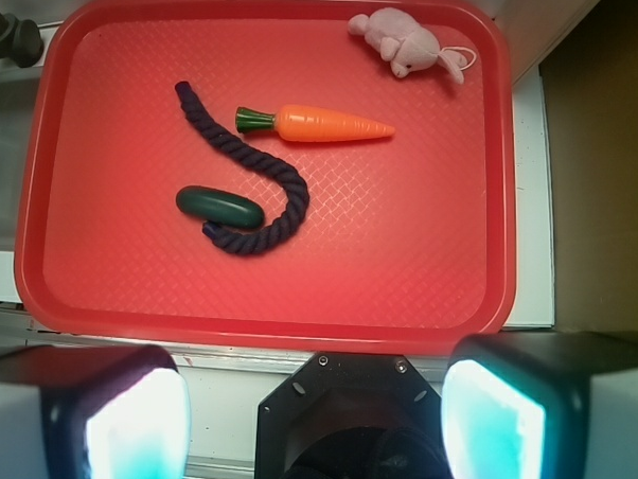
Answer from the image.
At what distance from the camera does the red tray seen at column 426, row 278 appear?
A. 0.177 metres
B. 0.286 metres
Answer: B
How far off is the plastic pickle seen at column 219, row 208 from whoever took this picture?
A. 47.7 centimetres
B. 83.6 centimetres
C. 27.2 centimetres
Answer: C
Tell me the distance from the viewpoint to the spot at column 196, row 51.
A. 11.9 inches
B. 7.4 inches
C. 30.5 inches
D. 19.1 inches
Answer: A
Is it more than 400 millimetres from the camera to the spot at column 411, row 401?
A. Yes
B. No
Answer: B
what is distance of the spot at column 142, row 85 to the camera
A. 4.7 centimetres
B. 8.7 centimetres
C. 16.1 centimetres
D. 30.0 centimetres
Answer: D
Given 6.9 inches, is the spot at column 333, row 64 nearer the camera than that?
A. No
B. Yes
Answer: A
